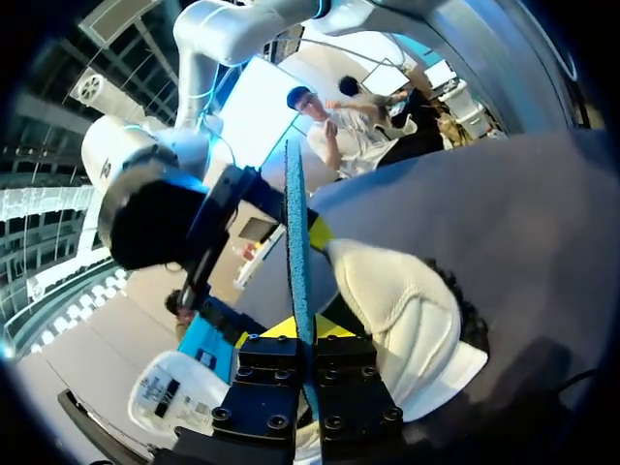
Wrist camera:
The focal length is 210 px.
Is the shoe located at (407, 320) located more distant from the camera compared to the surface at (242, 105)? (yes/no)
No.
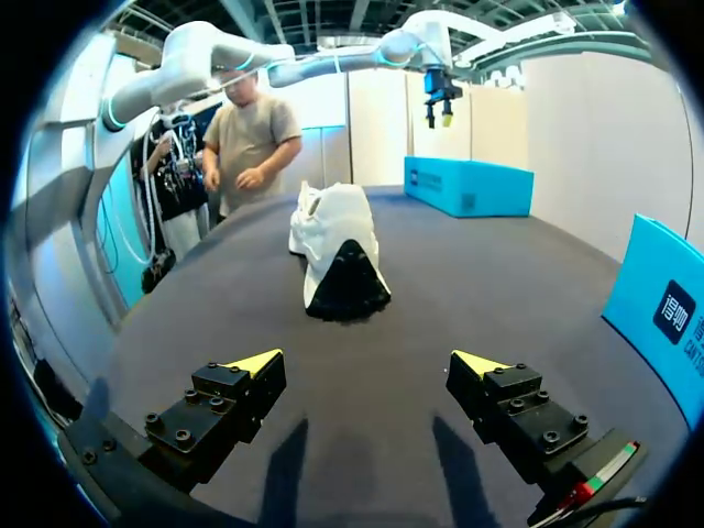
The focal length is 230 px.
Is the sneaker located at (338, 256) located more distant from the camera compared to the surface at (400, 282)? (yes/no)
No.
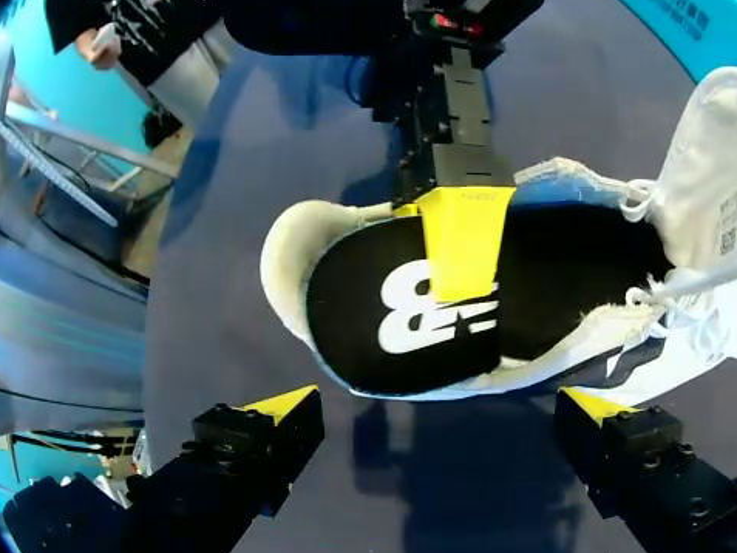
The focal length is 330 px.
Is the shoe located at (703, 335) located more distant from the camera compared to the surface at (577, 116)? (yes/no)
No.
